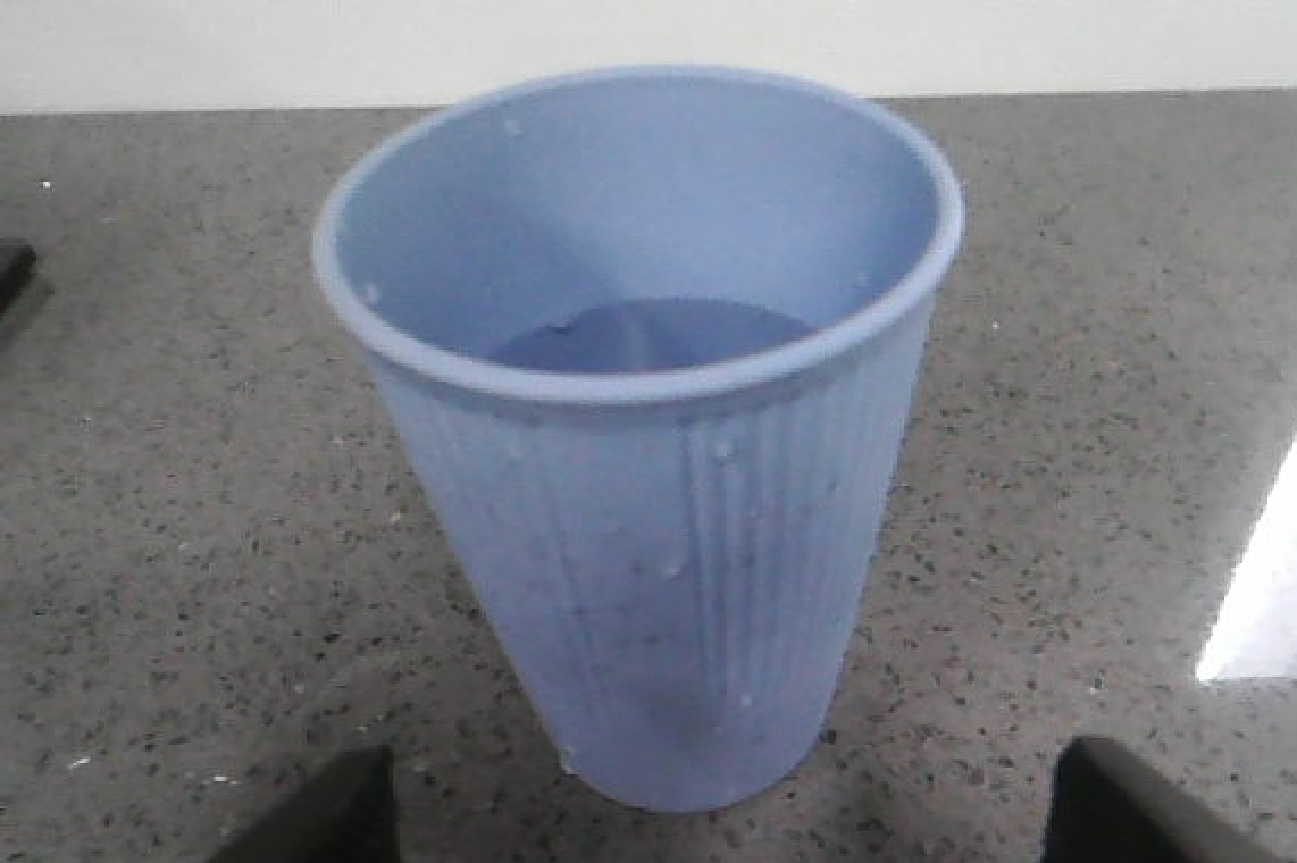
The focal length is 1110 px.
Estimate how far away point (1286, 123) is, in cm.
37.8
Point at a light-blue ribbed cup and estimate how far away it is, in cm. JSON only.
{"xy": [664, 509], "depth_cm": 13.0}
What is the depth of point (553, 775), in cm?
20.6
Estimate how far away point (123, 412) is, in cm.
28.8
